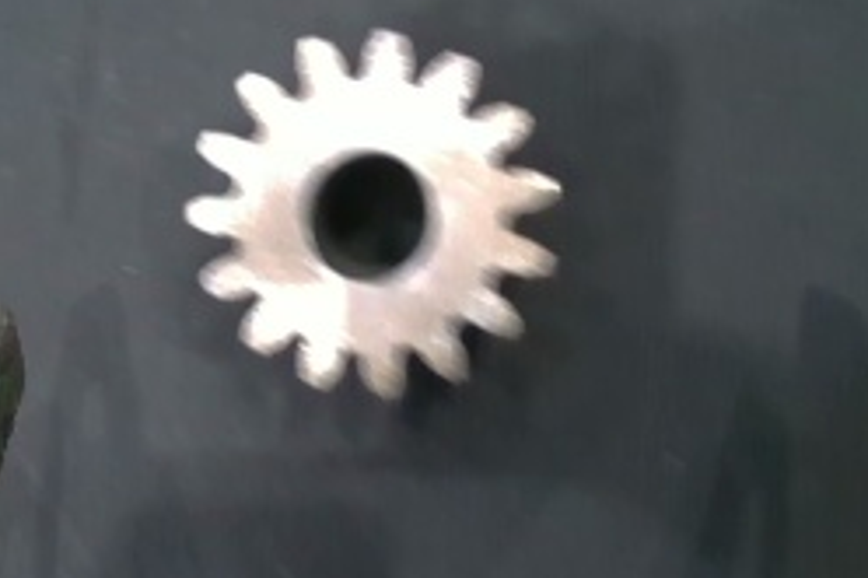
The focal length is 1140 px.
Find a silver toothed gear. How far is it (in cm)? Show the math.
Pixel: (379, 131)
Edge pixels: (295, 341), (469, 62)
Apparent span = sqrt((469 - 295)**2 + (341 - 62)**2) = 329 px
Physical span ~ 3.8 cm
Depth = focal length * physical span / apparent span = 1140 * 3.8 / 329 = 13.2 cm
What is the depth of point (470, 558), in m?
0.166
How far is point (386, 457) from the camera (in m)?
0.164
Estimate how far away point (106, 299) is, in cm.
16.3
